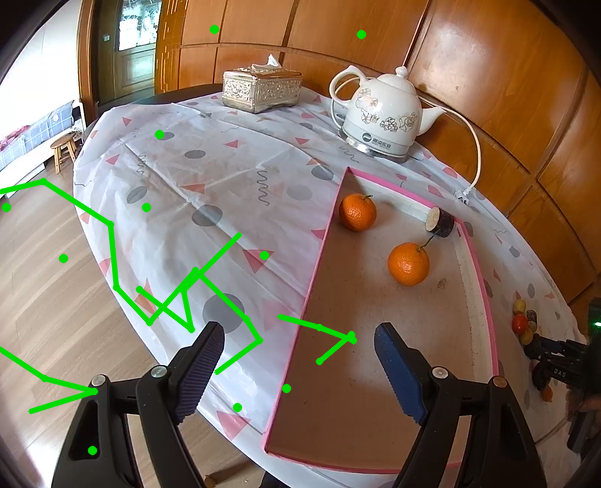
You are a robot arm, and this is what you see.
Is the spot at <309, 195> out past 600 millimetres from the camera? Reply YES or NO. NO
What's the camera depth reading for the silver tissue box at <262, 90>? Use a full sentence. Measured from the camera, the silver tissue box at <262, 90> is 387 millimetres away.
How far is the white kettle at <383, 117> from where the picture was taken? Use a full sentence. The range from the camera to the white kettle at <383, 117> is 328 millimetres.
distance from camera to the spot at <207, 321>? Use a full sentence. Along the camera's viewing axis, the spot at <207, 321> is 151 millimetres out.
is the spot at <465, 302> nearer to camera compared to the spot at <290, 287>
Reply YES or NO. NO
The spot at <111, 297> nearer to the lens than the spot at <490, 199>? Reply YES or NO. YES
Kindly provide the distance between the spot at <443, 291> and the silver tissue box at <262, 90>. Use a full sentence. Between the spot at <443, 291> and the silver tissue box at <262, 90>, the distance is 489 millimetres.
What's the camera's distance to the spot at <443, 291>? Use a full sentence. The spot at <443, 291> has a depth from the camera of 211 millimetres.
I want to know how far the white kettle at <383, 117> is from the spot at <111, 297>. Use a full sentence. The direct distance between the white kettle at <383, 117> and the spot at <111, 297> works out to 465 millimetres.
